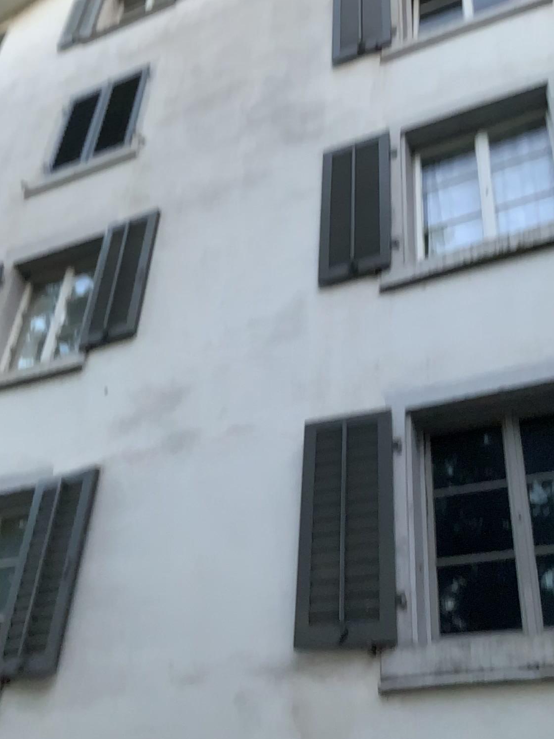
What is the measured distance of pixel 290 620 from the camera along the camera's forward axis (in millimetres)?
4241

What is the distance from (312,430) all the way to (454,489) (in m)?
0.91

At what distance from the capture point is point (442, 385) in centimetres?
467

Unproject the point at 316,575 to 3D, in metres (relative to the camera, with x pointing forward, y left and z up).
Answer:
(4.25, -0.21, -1.10)

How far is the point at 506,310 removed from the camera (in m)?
4.77

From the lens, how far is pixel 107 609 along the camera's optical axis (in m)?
4.98

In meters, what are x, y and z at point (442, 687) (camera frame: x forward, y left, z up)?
(3.64, -0.77, -1.47)

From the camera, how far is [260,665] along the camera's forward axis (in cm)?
420

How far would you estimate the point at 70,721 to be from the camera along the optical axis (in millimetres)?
4569

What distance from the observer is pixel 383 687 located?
3.77 m

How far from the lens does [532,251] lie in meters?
4.92

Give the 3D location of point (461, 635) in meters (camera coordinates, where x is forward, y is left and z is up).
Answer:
(3.93, -0.92, -1.33)

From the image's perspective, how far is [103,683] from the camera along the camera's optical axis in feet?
15.2

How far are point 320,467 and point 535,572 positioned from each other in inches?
52.1
